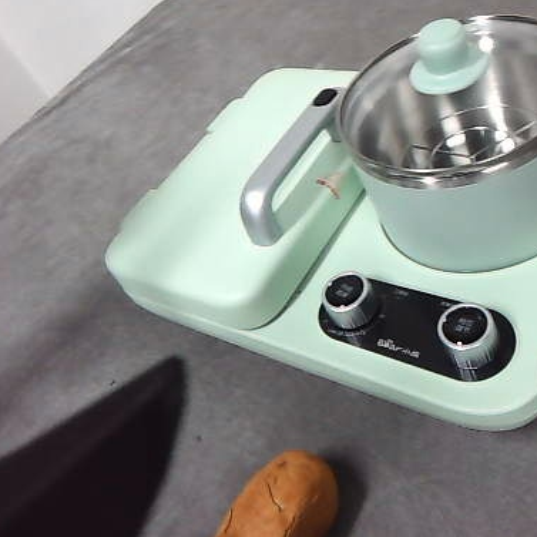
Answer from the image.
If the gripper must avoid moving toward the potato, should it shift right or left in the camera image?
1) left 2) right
2
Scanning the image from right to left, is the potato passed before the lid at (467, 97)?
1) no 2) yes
1
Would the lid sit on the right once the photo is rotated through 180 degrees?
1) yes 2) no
2
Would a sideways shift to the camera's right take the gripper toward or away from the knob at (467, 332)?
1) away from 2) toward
2
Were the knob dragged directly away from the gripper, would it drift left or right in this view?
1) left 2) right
2
